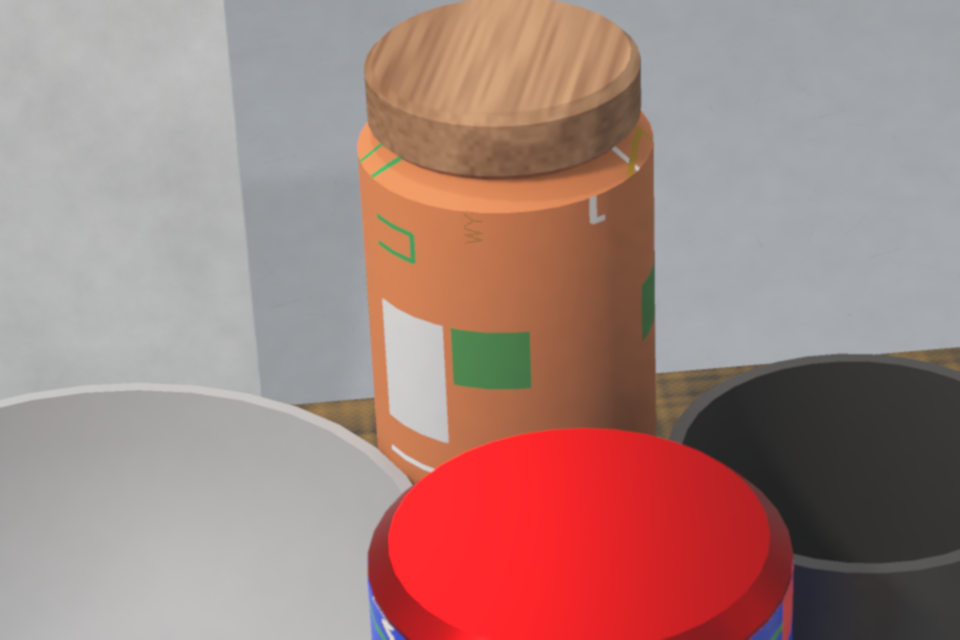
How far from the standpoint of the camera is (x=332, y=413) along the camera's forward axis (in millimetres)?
752

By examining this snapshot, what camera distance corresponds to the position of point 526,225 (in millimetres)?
587

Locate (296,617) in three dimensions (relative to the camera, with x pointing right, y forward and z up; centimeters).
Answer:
(-4.0, 65.2, -6.6)

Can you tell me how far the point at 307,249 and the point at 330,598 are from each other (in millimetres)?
2020

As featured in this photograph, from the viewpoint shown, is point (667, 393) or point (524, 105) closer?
point (524, 105)

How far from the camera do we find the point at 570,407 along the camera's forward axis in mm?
612

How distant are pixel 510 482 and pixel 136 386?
0.161 m

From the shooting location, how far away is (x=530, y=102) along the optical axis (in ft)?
1.907

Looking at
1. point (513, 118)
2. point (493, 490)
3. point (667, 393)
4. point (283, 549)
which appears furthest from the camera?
point (667, 393)

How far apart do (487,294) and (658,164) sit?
218.5 centimetres

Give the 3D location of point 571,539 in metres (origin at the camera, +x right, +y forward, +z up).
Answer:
(0.016, 0.511, -0.038)

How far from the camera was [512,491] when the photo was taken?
52.4 cm

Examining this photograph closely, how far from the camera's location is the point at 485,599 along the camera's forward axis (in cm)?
49.7

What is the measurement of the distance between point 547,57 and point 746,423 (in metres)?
0.087

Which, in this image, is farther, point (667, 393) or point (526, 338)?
point (667, 393)

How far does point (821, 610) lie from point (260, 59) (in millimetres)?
2469

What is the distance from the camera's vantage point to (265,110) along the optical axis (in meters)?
2.894

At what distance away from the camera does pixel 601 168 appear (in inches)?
23.31

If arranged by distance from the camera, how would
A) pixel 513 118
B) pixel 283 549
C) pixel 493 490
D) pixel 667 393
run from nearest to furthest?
pixel 493 490 → pixel 513 118 → pixel 283 549 → pixel 667 393

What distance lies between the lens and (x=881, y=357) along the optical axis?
2.014 feet

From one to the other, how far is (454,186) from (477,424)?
5.4 centimetres

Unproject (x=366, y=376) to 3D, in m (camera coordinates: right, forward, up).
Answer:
(-0.095, 2.475, -0.047)
